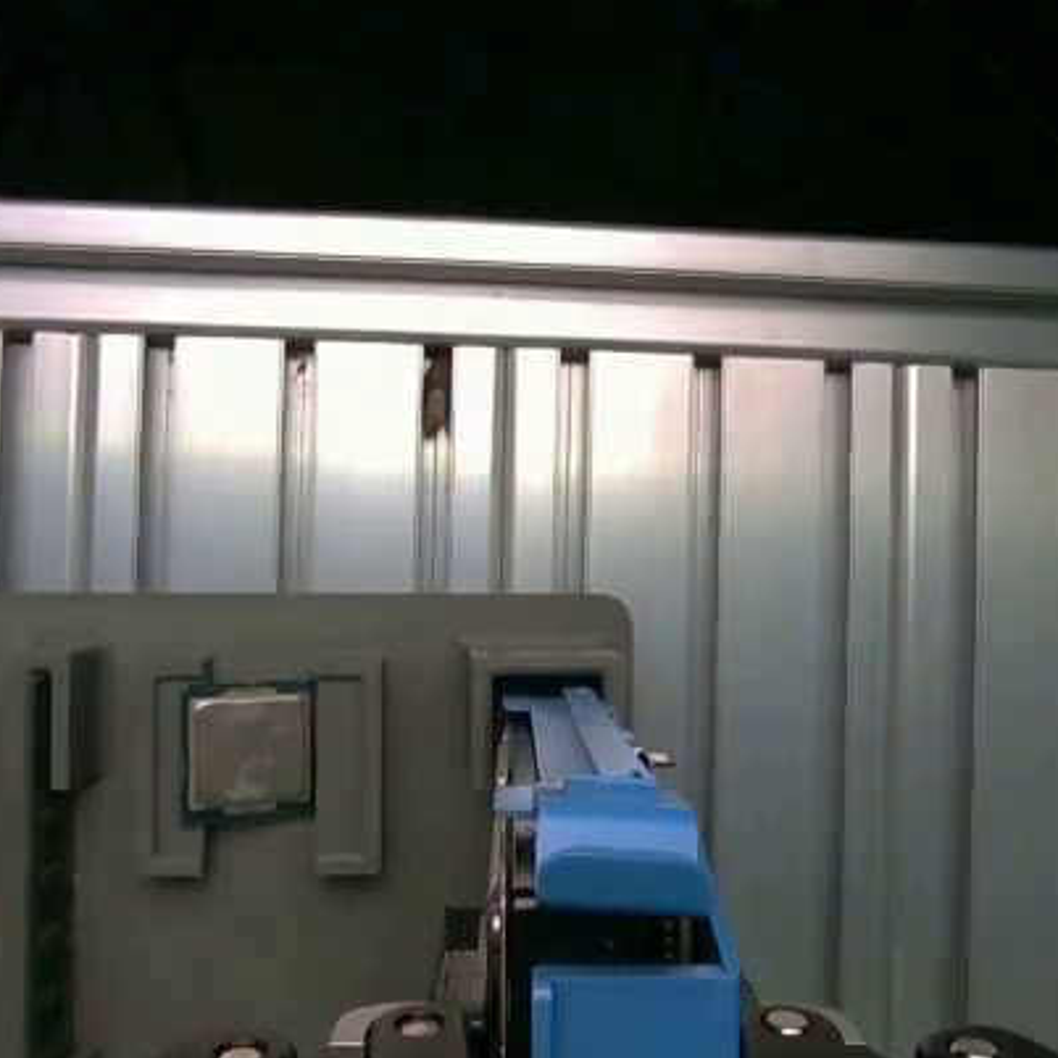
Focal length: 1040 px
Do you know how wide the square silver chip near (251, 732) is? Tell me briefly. Somewhere near 1.3 inches.
